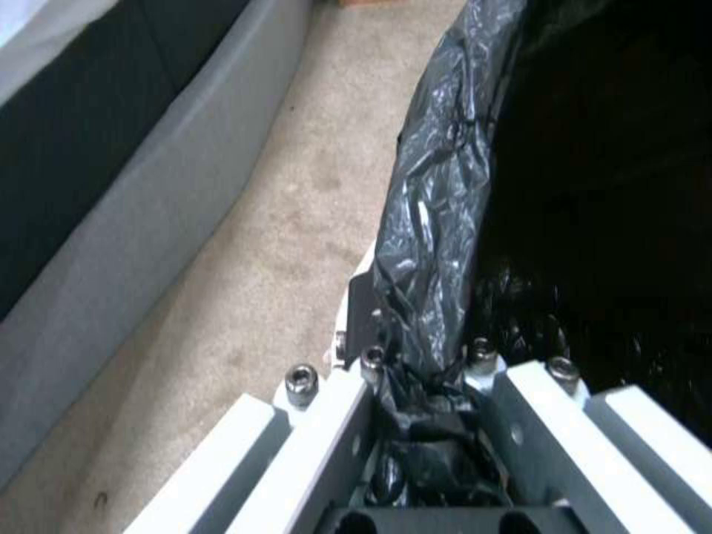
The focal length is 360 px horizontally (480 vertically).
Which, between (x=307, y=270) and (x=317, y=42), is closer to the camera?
(x=307, y=270)

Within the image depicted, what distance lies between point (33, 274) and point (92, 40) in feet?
0.706

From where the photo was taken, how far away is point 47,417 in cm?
52.5

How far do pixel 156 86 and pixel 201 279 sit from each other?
0.813 feet

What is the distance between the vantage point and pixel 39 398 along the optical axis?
0.503m

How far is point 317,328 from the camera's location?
1.865 feet

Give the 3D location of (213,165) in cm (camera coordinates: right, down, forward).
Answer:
(-25.4, -14.6, 65.7)

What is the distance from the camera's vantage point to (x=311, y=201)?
719 millimetres

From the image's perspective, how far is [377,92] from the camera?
0.874 m

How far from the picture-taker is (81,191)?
17.61 inches

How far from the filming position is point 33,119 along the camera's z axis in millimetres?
373

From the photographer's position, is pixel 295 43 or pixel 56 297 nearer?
pixel 56 297

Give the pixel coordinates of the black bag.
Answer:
(431, 245)

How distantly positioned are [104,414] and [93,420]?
0.055 ft

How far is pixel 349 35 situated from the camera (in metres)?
1.036

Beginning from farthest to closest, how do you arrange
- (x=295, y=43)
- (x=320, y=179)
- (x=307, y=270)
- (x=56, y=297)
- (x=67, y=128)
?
(x=295, y=43)
(x=320, y=179)
(x=307, y=270)
(x=56, y=297)
(x=67, y=128)

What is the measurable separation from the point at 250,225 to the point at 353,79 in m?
0.413

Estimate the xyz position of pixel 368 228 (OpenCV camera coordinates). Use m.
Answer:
(0.025, -0.059, 0.659)
